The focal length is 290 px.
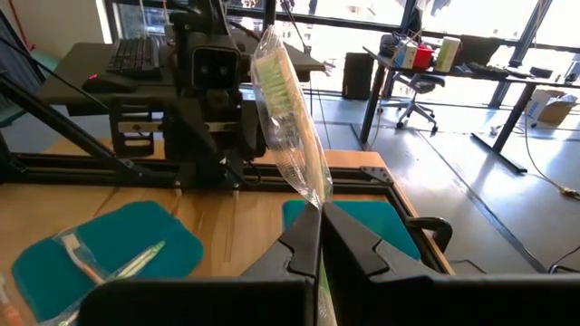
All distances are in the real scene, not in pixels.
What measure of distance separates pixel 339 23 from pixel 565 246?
2855 mm

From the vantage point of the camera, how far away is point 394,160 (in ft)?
8.459

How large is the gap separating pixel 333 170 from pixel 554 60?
4637 millimetres

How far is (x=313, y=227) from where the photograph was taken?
8.2cm

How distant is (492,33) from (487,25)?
142mm

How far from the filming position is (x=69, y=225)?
0.458 m

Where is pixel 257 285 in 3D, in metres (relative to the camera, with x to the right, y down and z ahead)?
(-0.005, 0.014, 0.034)

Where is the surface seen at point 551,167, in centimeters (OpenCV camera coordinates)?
(244.3, 3.8, 278.3)

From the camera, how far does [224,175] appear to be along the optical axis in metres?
0.576

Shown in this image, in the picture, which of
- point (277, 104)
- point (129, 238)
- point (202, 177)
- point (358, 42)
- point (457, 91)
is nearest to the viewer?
point (277, 104)

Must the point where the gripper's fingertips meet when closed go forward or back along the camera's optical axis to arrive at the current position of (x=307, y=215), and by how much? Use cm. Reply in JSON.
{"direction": "back", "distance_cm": 1.8}

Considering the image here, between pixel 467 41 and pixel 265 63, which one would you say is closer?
pixel 265 63

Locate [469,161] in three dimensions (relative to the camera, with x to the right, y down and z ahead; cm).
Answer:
(161.8, -1.4, 272.0)

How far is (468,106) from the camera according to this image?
4.030 meters

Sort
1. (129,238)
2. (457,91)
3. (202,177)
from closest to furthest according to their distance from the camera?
(129,238)
(202,177)
(457,91)

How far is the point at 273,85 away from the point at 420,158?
278.9cm

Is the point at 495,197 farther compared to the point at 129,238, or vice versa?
the point at 495,197

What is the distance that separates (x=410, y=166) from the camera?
99.61 inches

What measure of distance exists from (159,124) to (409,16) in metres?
3.585

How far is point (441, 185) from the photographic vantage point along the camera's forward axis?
7.591ft

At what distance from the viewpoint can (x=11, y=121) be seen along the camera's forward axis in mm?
2344

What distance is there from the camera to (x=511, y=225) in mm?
1978

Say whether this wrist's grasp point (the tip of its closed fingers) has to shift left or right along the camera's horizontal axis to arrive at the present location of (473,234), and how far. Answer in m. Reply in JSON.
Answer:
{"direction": "right", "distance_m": 1.116}

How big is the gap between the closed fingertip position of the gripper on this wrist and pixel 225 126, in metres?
0.209

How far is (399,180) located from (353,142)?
1.966 ft

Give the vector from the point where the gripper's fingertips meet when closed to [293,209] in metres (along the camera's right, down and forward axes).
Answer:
(-0.015, 0.055, 0.355)

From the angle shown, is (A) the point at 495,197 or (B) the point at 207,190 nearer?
(B) the point at 207,190
